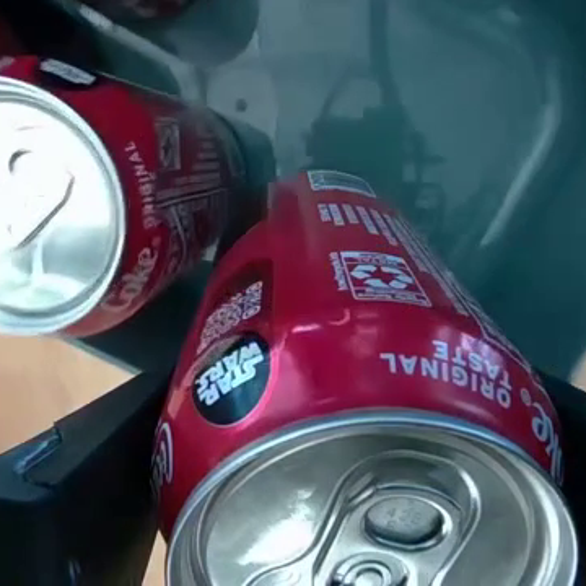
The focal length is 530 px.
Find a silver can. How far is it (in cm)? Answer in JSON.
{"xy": [375, 497], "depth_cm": 7.1}
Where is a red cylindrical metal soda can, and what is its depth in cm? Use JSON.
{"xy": [357, 456], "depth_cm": 6.8}
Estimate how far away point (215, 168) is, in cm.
16.0
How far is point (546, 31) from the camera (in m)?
0.19
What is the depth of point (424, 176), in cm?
21.7
